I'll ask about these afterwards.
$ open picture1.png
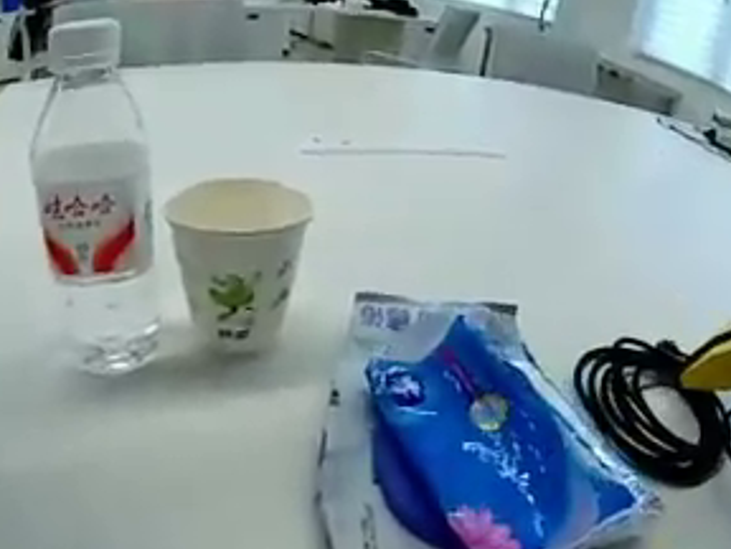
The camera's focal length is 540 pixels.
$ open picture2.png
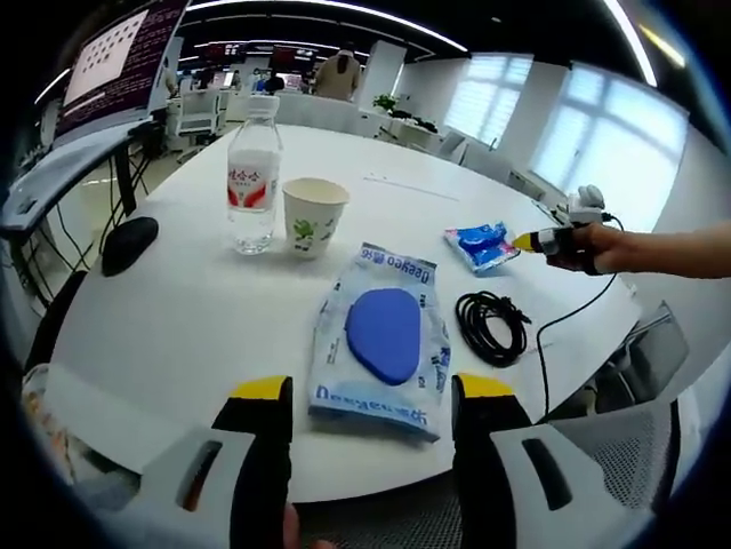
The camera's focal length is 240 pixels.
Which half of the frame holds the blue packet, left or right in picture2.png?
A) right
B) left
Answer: A)
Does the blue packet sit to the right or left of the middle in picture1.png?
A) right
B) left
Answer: A)
